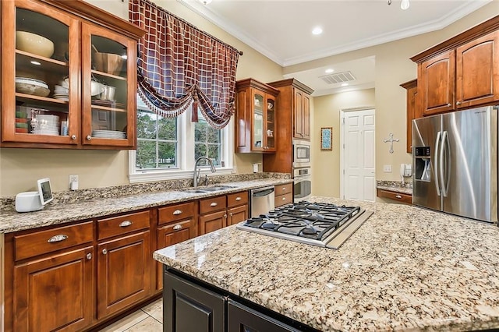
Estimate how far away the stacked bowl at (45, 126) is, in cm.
185.7
